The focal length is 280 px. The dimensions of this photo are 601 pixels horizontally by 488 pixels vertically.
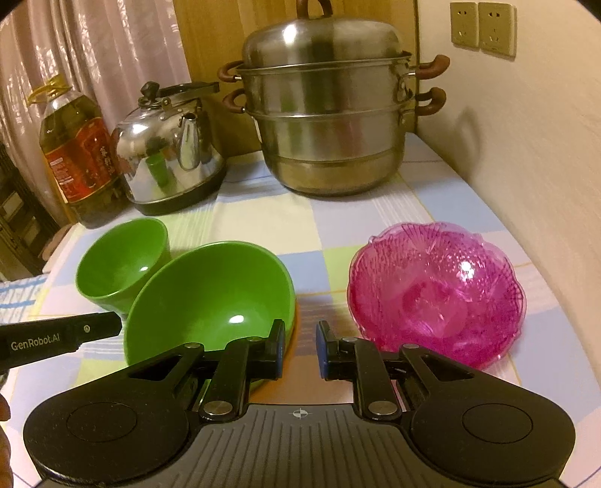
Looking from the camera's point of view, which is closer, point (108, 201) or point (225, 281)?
point (225, 281)

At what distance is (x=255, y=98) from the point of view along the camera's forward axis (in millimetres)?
376

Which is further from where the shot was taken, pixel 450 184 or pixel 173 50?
pixel 173 50

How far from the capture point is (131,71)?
1.044 metres

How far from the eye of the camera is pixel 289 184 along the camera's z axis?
1.502ft

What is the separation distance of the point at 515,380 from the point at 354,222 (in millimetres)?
306

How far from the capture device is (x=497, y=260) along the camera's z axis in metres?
0.252

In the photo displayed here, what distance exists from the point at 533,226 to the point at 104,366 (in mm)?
622

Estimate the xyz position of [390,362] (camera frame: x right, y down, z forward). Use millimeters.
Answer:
(29, 33, 82)

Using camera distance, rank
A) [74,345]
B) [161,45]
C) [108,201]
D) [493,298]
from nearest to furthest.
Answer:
[74,345], [493,298], [108,201], [161,45]

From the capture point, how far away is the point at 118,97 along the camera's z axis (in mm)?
1129

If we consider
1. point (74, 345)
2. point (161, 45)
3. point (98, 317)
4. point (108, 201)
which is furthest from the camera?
point (161, 45)

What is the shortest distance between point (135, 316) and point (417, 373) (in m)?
0.232

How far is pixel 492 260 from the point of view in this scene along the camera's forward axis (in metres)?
0.256

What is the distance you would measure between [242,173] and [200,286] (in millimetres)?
358

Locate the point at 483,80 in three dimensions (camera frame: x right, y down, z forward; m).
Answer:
(0.306, -0.296, 0.317)

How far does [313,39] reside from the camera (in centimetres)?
28.3

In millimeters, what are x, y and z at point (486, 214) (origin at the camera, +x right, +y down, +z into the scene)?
(306, -72, 379)

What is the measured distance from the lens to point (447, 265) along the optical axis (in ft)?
0.958

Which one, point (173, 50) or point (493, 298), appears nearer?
point (493, 298)

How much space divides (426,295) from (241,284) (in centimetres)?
19.6

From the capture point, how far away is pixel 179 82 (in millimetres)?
1188

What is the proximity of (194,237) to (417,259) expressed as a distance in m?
0.337
